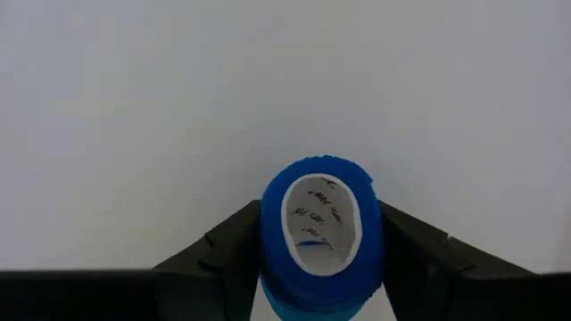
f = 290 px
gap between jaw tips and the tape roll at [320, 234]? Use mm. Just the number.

16

